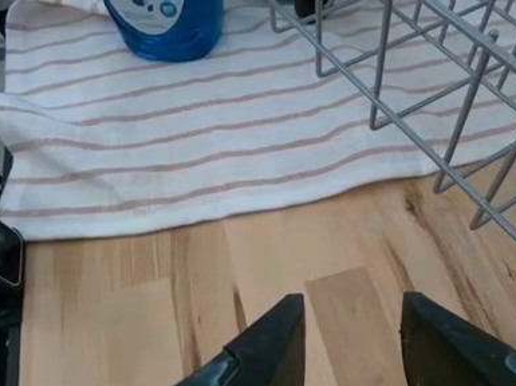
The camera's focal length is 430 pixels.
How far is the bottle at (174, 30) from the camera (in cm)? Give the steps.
True size: about 8.8 cm
Opposite edges: (119, 30), (221, 30)
Size in the image = 221 - 119 = 102 px
Depth = focal length * true size / size in the image = 430 * 8.8 / 102 = 37.1 cm
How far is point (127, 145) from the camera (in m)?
0.350
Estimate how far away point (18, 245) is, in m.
0.291
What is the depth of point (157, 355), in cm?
26.7
